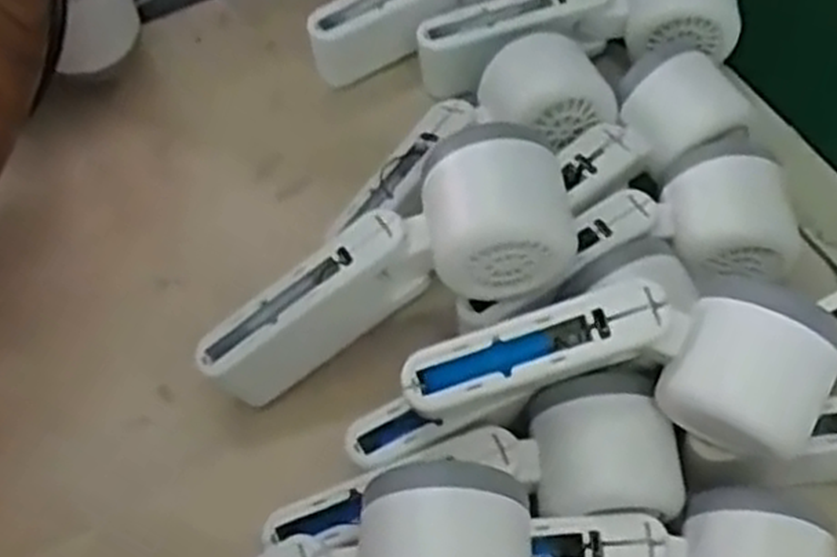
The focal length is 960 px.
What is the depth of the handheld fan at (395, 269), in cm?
40.4
